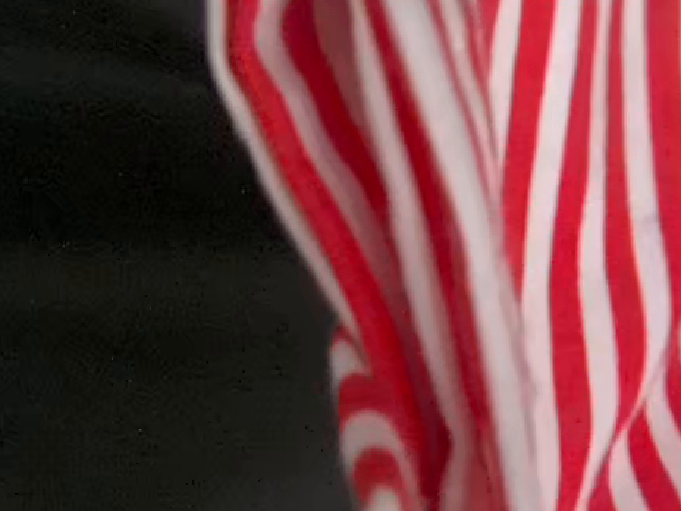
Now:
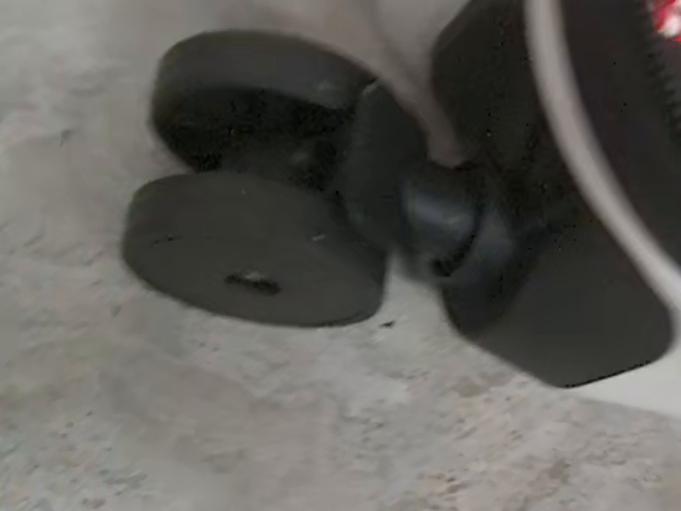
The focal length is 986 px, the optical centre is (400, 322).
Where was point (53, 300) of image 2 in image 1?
out of view
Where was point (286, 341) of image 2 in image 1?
out of view
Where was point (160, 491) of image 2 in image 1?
out of view
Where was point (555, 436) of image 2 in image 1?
out of view
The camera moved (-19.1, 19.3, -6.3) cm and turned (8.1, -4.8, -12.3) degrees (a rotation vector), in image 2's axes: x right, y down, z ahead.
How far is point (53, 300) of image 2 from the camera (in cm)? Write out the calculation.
In image 1: out of view, so can't triangulate
Depth by eye ≈ 22.0 cm
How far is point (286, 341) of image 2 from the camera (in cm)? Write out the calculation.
In image 1: out of view, so can't triangulate
Depth by eye ≈ 24.1 cm
